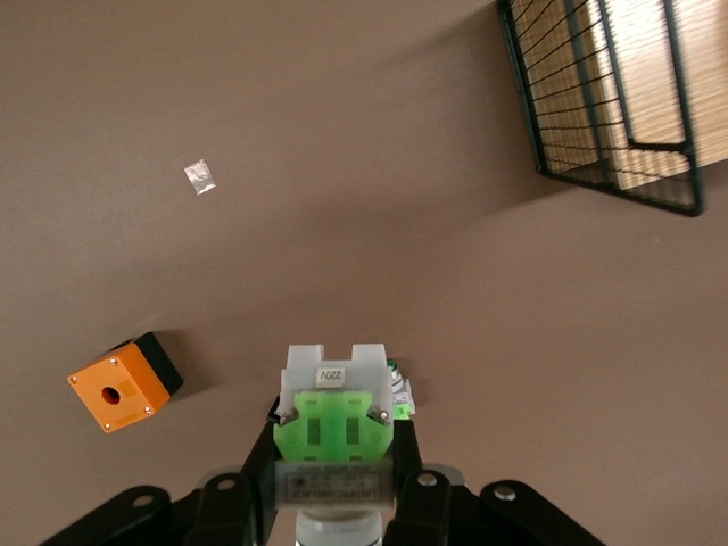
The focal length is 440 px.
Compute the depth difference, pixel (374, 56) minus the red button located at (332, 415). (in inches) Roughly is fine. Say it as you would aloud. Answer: ten inches
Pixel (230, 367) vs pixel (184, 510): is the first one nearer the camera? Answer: no
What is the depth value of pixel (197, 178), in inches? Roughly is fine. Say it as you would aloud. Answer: eighteen inches
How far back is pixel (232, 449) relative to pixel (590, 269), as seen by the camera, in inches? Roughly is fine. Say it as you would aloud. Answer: five inches
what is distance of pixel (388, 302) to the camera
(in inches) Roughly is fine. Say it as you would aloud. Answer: nineteen inches
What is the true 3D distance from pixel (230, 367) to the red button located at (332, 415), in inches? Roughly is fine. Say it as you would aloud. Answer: sixteen inches
